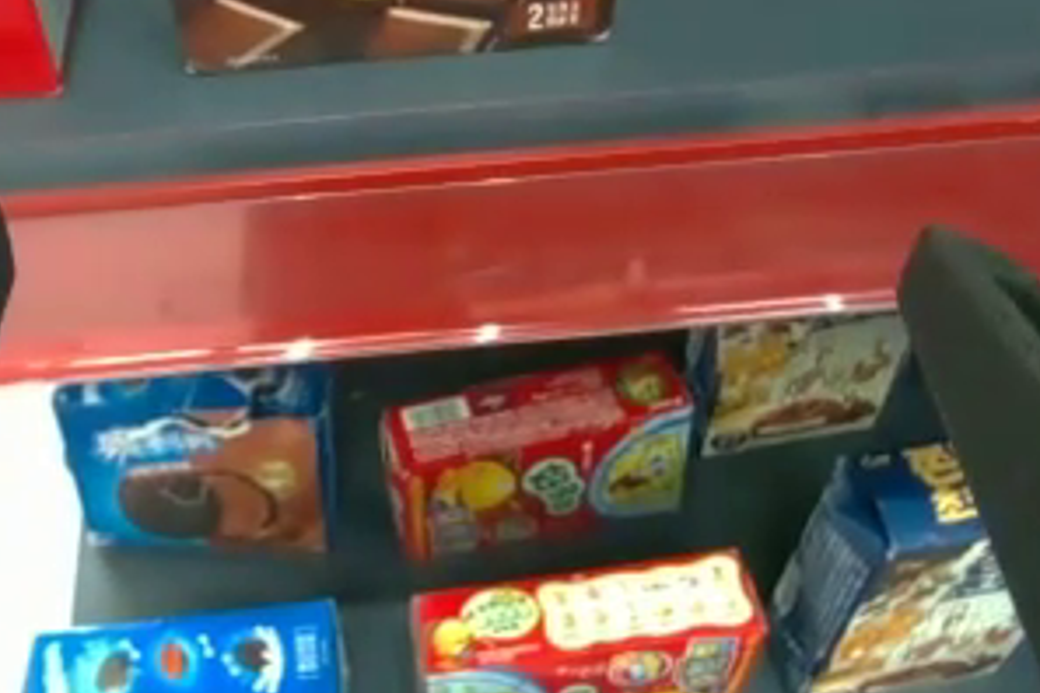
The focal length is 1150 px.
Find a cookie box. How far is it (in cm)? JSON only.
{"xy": [611, 645], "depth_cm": 49.1}
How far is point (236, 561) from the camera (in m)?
0.600
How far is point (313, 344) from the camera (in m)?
0.242
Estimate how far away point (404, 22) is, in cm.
23.4
